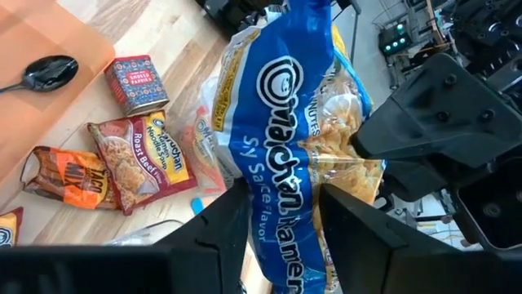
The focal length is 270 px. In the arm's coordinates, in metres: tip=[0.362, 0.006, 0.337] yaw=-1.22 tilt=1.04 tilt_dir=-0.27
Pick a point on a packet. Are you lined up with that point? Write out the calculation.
Packet: at (298, 122)
Where the gripper would land if it went straight down: (75, 240)
Gap right in the picture ~ -0.014 m (measured in the arm's xy plane; from this camera angle, the point appears right of the landing spot)
Gap up in the picture ~ 0.021 m
Picture right, in the arm's axes = (cos(yaw), sin(yaw)) = (cos(-1.22), sin(-1.22)) = (0.344, -0.939)
Picture up, in the arm's axes = (-sin(yaw), cos(yaw)) = (0.939, 0.344)
Move = gap right * picture right + gap up * picture up = -0.014 * (0.344, -0.939) + 0.021 * (0.939, 0.344) = (0.015, 0.020) m
Target = tip + move = (0.362, 0.006) + (0.015, 0.020) = (0.377, 0.026) m
Distance to move = sqrt(0.015**2 + 0.020**2) = 0.025 m
Lined up (within 0.02 m)? 0.025 >= 0.02, so no
